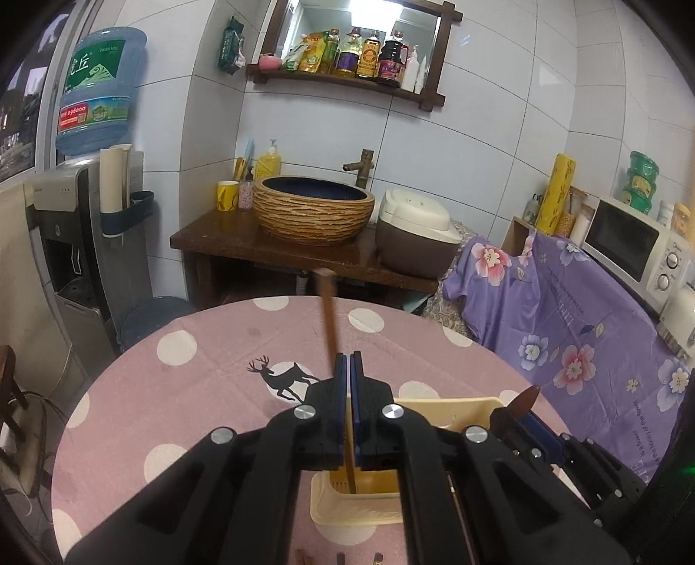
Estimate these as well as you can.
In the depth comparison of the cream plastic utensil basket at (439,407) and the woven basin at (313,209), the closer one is the cream plastic utensil basket.
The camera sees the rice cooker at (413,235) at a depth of 61.8cm.
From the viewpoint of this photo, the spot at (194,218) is 77.1cm away.
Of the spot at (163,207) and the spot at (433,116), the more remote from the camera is the spot at (433,116).
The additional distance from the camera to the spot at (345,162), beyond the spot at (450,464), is 90.7cm.
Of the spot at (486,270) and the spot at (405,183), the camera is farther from the spot at (405,183).
